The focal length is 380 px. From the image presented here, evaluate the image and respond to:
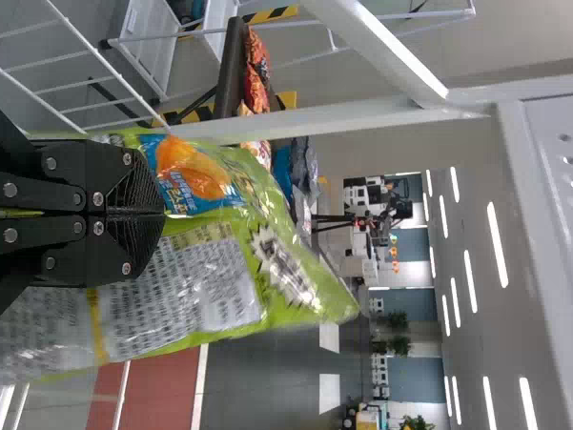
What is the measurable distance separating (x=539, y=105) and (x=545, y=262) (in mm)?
103

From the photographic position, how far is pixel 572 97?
0.228 meters

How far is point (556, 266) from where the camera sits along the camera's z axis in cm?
19.5

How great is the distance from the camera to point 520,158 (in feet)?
0.728

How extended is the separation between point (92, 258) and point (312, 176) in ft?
5.023

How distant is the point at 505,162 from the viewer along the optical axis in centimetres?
23.0

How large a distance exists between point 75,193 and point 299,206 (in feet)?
4.584

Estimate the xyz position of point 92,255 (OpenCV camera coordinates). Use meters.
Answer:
(-0.064, 0.013, 0.123)

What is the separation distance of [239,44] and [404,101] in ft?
3.946

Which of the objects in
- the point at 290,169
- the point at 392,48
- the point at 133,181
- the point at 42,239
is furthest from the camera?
the point at 290,169

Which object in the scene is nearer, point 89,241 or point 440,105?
point 89,241

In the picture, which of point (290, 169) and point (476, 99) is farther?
point (290, 169)

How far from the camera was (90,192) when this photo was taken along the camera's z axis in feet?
0.401

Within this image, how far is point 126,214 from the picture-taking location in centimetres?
14.0

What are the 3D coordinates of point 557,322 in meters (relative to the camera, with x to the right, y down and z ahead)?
(0.135, 0.054, 0.185)

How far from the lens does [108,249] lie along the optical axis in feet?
0.427

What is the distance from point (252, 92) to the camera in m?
1.297
